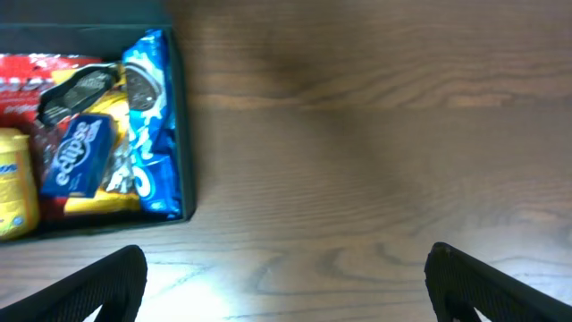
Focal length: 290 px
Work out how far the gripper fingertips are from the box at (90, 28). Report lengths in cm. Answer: 27.2 cm.
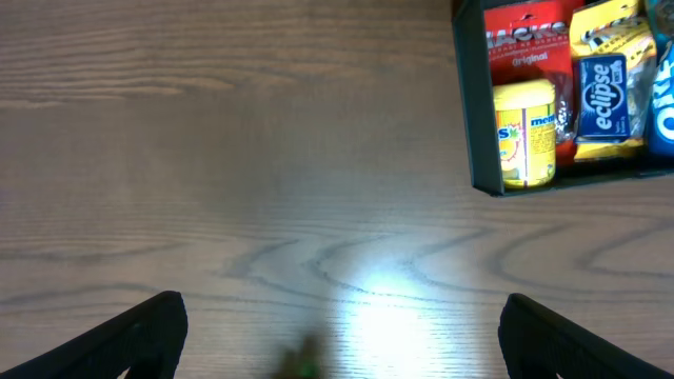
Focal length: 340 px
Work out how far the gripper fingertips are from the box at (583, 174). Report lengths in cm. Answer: 32.8 cm.
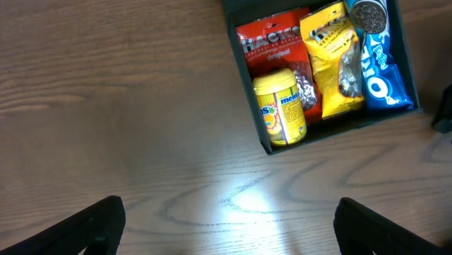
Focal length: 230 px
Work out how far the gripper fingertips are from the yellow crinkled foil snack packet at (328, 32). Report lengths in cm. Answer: 29.4 cm.
